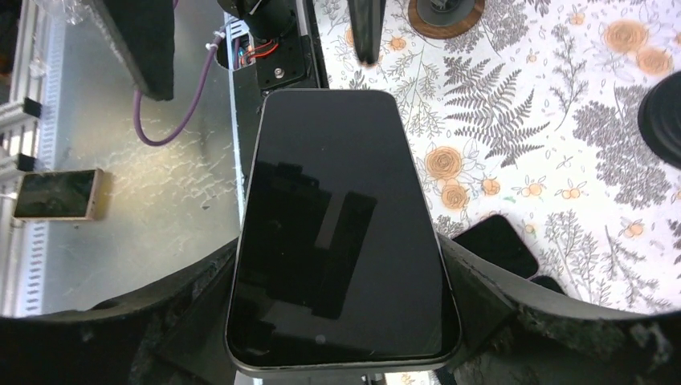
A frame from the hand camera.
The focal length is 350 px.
The spot at (205,286) or the spot at (132,91): which one is farther away from the camera?
the spot at (132,91)

Is the spot at (302,163) farther from the camera than the spot at (281,350), or is it the other way around?
My answer is the spot at (302,163).

Is it more than 11 in from the camera to the spot at (311,201)? Reply YES or NO.
NO

Give me the depth of the spot at (51,141). Report lengths in inches.
Roughly 23.0 in.

what is distance of the spot at (60,143) to the camera
Report lengths in inches.
22.7 in from the camera.

The spot at (51,141) to the spot at (205,286), how far? Report lengths in inches.
They're about 26.9 in apart.

